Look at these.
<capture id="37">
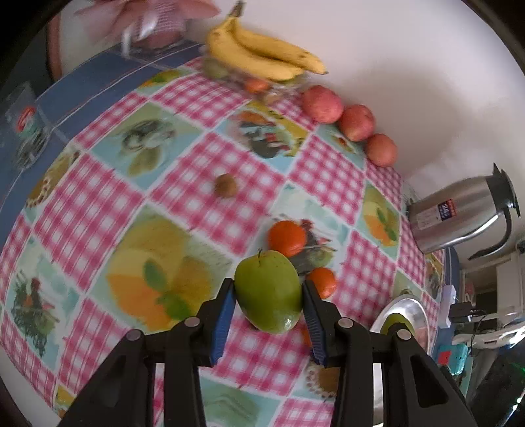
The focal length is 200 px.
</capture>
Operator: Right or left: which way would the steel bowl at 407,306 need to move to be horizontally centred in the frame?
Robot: Left
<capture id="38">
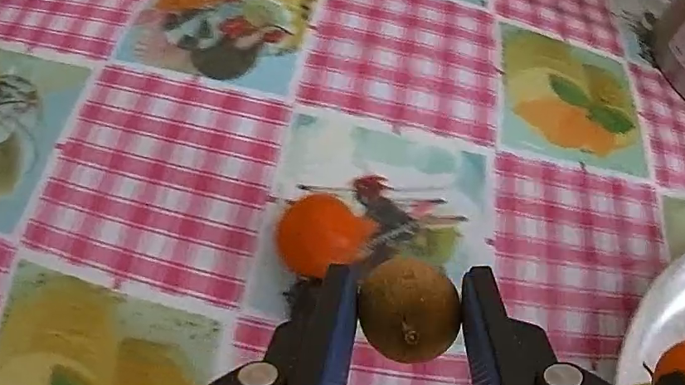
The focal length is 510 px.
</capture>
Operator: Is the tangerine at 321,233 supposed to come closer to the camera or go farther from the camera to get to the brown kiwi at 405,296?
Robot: Closer
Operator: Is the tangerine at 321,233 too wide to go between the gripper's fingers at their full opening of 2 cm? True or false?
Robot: True
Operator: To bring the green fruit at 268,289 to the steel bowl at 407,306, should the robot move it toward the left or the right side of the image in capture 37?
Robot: Right
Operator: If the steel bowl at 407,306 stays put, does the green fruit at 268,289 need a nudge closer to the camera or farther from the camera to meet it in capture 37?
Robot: Farther
